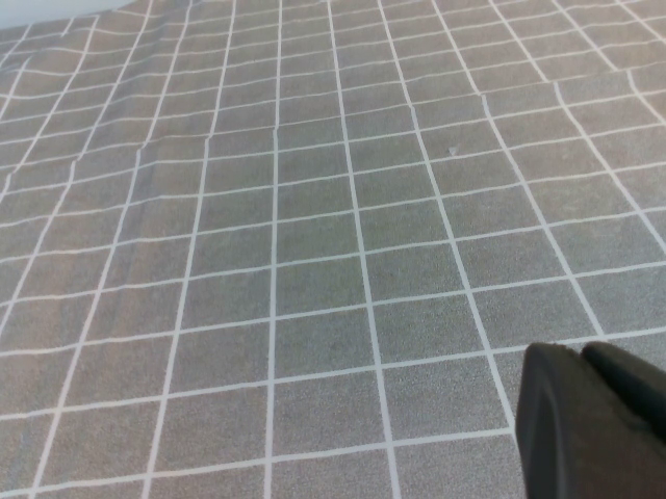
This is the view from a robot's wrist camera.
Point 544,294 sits 31.1cm from the camera.
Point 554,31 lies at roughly 52.1cm from the camera.
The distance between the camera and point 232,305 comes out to 33.7cm.
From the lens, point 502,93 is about 46.1cm away.
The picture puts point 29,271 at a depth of 38.3cm.
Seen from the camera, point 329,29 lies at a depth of 59.3cm.
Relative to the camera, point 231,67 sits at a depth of 56.1cm.
